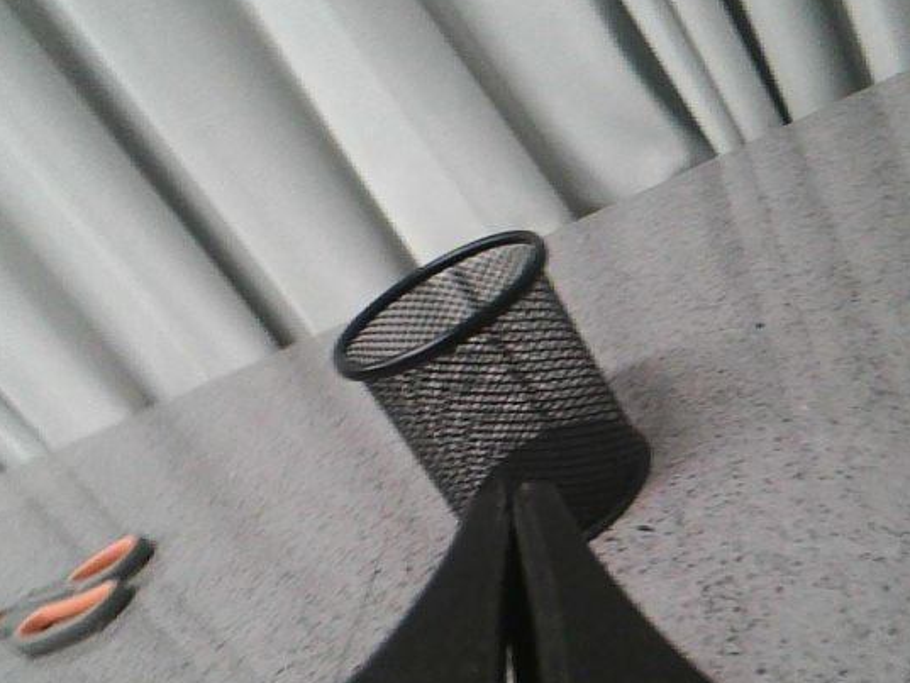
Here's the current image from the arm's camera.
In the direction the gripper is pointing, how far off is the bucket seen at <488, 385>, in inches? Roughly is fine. 6 in
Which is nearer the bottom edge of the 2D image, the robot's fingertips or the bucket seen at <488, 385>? The robot's fingertips
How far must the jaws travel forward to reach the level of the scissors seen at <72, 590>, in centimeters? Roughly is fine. 29 cm
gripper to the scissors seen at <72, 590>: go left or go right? Left
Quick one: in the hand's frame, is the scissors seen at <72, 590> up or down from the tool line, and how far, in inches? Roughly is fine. Down by 9 in
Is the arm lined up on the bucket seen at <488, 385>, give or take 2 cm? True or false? False
